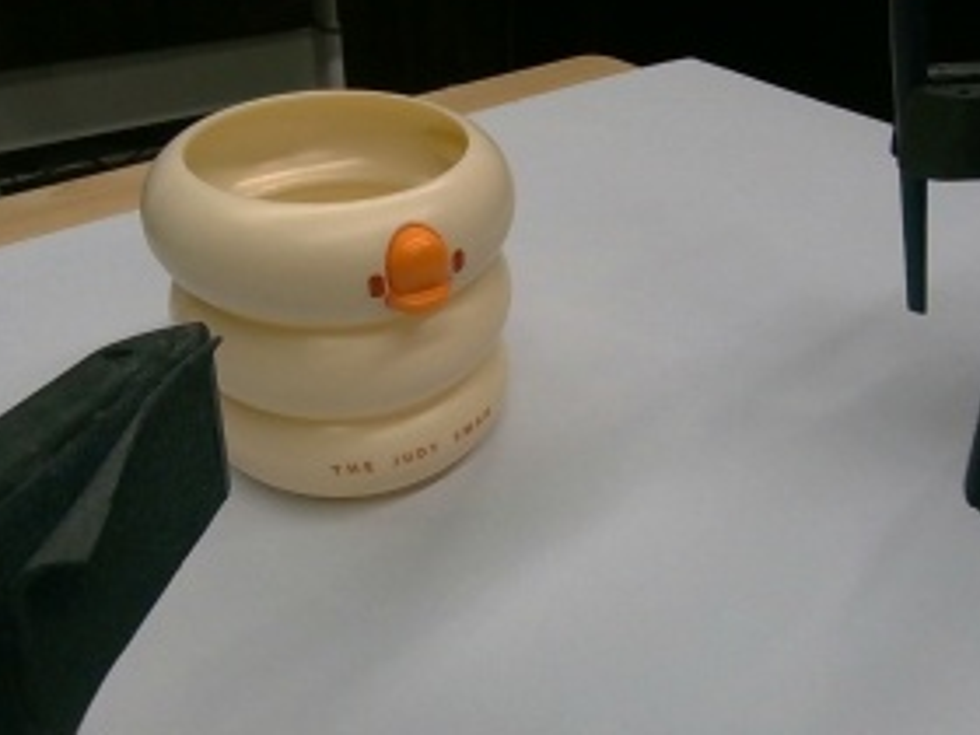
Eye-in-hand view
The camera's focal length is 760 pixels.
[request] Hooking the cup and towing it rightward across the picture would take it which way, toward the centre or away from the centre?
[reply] Toward the centre.
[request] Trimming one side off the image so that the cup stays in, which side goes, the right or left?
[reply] Right.
